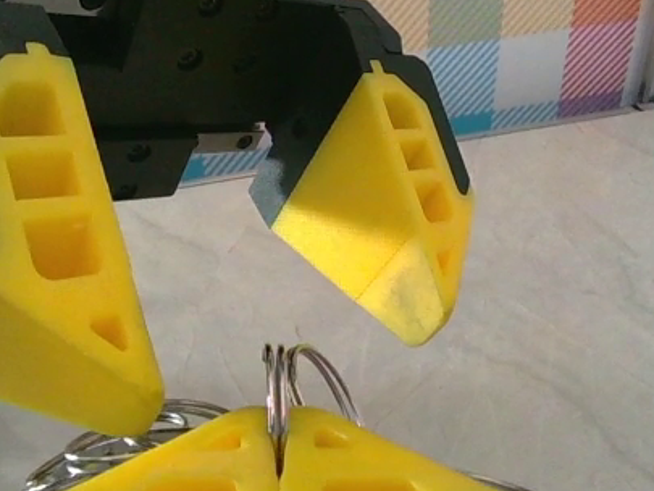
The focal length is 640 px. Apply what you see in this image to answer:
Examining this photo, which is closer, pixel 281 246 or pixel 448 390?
pixel 448 390

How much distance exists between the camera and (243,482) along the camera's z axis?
7.1 centimetres

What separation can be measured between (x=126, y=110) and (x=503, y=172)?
0.511 m

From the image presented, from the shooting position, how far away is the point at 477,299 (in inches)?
18.04

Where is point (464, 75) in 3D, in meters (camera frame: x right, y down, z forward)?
(0.156, -0.195, 0.730)

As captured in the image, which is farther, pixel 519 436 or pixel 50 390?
pixel 519 436

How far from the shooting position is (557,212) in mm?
548

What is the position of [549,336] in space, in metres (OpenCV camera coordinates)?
(0.142, 0.058, 0.425)

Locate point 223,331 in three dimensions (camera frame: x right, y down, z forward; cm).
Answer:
(-7.2, 5.9, 43.8)

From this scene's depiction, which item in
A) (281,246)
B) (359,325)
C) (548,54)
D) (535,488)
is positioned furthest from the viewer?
(548,54)

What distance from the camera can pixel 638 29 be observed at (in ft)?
2.497

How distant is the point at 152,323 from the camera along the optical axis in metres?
0.446

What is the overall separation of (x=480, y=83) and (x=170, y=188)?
0.631m

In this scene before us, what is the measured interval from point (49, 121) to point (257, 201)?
9.3 cm

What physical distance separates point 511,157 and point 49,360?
23.43 inches

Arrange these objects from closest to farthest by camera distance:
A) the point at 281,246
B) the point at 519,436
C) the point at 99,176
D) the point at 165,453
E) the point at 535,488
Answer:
the point at 165,453, the point at 99,176, the point at 535,488, the point at 519,436, the point at 281,246

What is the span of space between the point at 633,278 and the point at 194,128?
1.310ft

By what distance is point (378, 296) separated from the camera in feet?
0.511

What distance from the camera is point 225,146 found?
18.1cm

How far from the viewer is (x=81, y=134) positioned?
3.97 inches

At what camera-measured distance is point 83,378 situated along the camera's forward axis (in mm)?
90

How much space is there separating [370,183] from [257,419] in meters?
0.079
